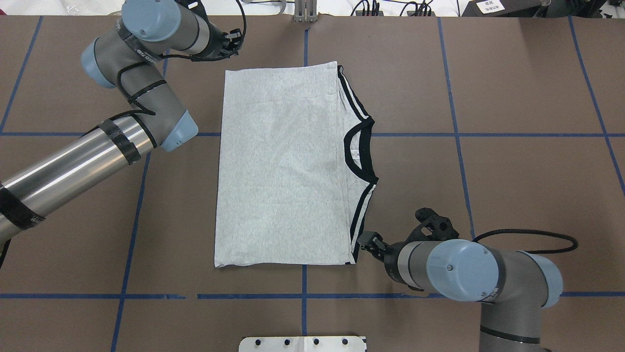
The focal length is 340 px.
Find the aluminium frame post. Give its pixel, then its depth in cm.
(305, 11), 99.1 cm
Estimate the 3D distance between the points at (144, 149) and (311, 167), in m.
0.393
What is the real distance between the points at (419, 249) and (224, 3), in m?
1.100
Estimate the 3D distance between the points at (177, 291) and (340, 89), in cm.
64.3
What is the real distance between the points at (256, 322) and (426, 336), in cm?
36.6
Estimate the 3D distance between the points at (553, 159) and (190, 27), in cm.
91.1
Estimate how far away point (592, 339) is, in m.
0.736
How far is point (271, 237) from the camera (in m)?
0.790
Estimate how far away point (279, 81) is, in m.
0.933
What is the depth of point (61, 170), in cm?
51.3
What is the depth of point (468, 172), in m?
0.862
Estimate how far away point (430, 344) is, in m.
0.726
